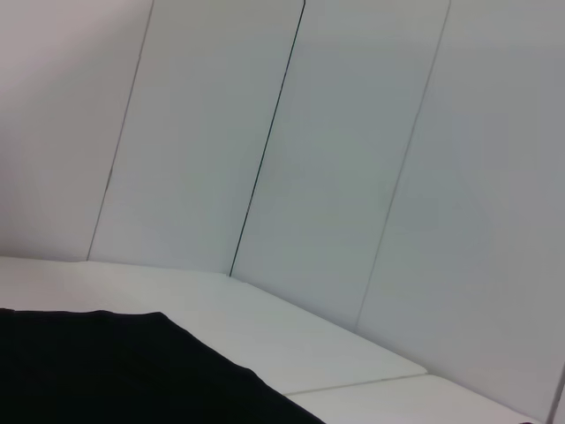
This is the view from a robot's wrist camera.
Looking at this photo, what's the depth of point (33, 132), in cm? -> Roughly 94.0 cm.
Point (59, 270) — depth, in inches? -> Roughly 37.2 in.
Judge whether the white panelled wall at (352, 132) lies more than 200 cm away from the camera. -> No.
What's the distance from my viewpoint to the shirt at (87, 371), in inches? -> Roughly 22.4 in.
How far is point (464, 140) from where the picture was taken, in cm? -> Roughly 101.3 cm.
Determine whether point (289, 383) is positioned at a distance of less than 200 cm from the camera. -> Yes.
